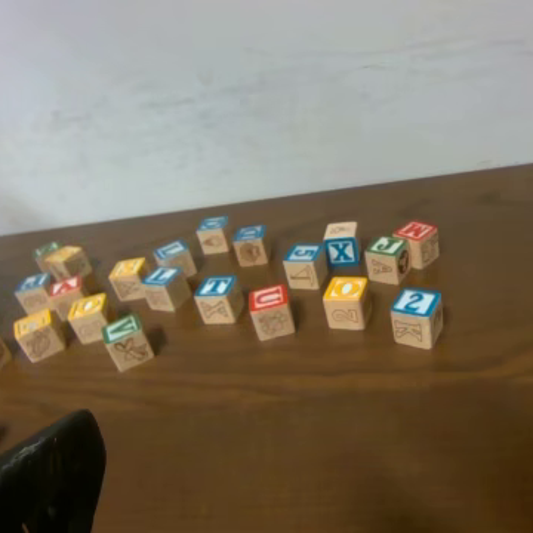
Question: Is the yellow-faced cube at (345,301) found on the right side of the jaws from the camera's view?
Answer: yes

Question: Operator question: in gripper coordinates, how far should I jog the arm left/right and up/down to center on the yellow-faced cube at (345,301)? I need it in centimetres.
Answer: right: 1.0 cm, then down: 10.7 cm

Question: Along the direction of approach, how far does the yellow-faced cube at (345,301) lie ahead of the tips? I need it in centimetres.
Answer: roughly 25.0 cm

